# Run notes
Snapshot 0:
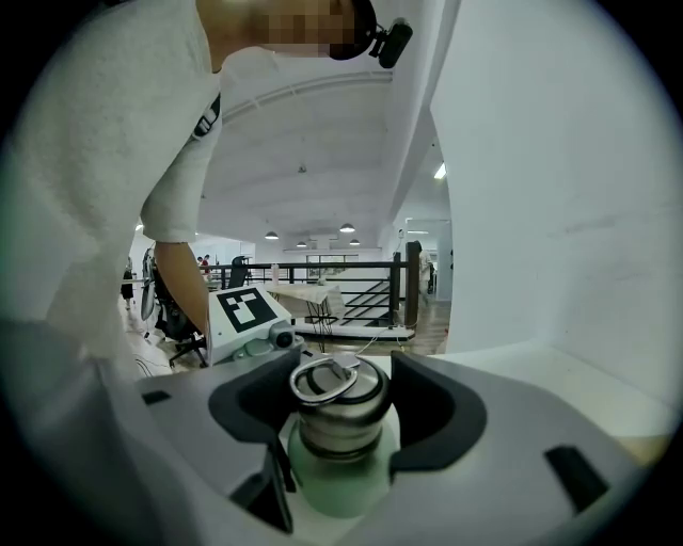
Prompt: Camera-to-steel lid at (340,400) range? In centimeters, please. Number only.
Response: 8

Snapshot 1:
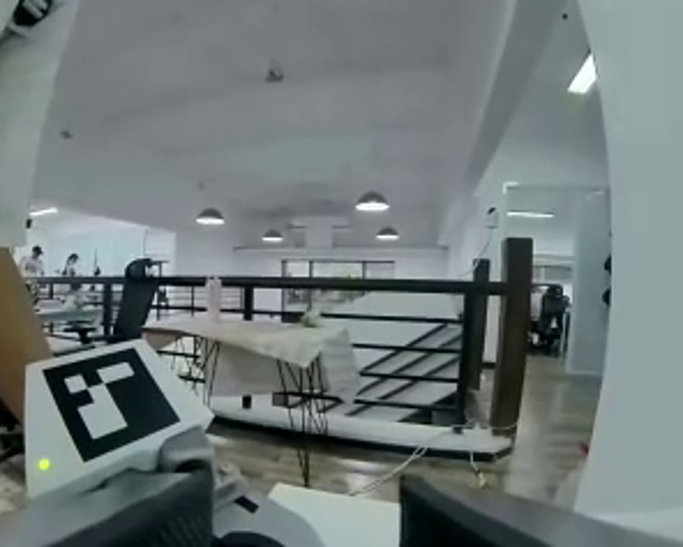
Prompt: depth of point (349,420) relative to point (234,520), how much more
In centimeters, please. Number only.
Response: 202

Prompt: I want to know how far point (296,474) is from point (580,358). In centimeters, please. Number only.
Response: 395

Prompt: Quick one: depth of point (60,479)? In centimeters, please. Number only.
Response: 9

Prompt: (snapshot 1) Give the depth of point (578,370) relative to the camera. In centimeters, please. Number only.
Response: 391

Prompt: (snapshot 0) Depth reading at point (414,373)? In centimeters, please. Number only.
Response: 7

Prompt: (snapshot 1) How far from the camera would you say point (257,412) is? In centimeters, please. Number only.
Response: 223

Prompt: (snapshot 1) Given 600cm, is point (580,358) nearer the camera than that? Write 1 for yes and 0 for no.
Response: 1

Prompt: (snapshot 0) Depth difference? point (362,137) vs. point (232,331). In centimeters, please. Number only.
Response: 253

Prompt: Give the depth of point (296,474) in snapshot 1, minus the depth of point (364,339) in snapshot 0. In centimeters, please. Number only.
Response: -39

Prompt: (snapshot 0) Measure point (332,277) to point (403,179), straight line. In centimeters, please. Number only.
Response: 177

